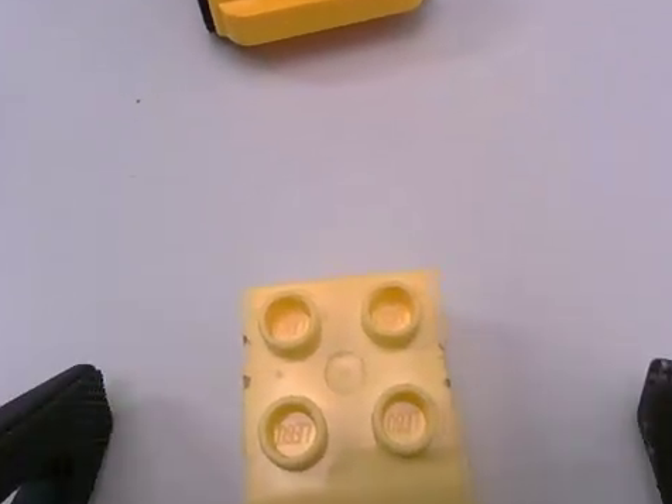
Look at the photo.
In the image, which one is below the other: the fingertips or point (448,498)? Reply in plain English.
Point (448,498) appears below the fingertips in the image.

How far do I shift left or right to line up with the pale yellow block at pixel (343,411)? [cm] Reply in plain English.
About 0.4 centimetres left, I think.

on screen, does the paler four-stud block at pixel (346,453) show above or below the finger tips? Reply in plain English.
In the image, the paler four-stud block at pixel (346,453) is below the finger tips.

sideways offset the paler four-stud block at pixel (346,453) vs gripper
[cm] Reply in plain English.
0.4 centimetres left, approximately.

